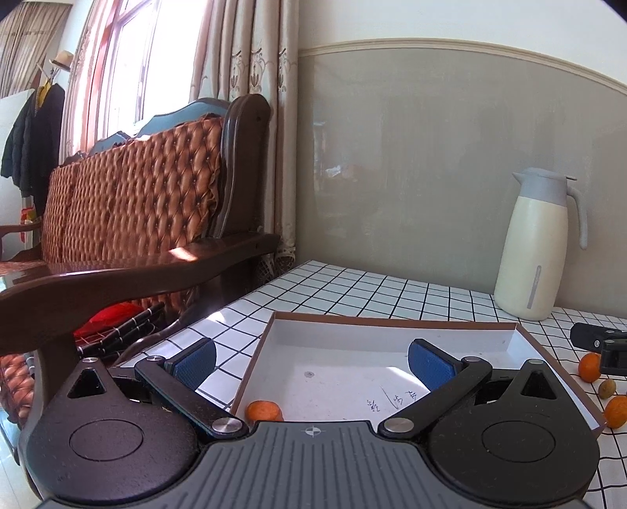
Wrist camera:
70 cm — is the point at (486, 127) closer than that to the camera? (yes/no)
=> yes
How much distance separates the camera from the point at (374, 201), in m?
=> Looks like 0.648 m.
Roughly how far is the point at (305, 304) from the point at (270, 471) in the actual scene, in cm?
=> Best guess: 43.5 cm.
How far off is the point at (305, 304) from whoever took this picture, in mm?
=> I'd estimate 480 mm.
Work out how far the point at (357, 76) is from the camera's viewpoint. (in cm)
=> Approximately 58.1 cm.
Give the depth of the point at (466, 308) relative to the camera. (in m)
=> It's roughly 0.483 m from the lens.
